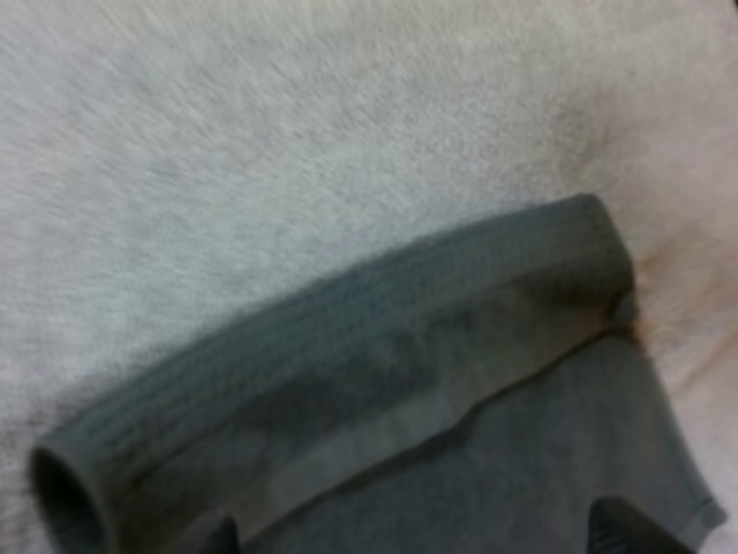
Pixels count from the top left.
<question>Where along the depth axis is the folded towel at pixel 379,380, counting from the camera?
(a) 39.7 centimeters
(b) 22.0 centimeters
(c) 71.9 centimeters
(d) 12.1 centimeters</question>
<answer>b</answer>
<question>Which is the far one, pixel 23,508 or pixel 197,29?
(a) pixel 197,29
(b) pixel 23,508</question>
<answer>a</answer>
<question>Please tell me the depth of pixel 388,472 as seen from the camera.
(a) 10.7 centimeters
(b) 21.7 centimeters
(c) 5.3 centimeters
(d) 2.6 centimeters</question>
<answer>b</answer>
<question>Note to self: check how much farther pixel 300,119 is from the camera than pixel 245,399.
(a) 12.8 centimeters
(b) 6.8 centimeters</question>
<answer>b</answer>
